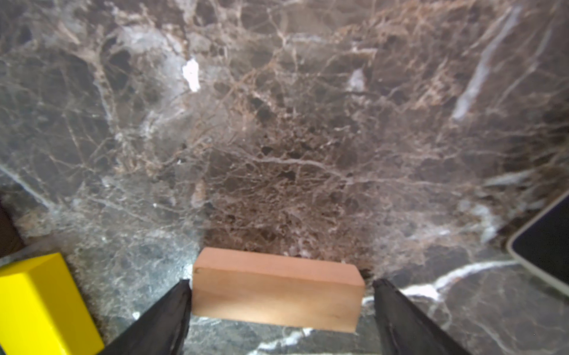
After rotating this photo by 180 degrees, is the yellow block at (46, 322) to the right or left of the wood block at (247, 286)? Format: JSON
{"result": "right"}

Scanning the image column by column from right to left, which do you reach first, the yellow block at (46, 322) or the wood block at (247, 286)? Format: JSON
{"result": "the wood block"}

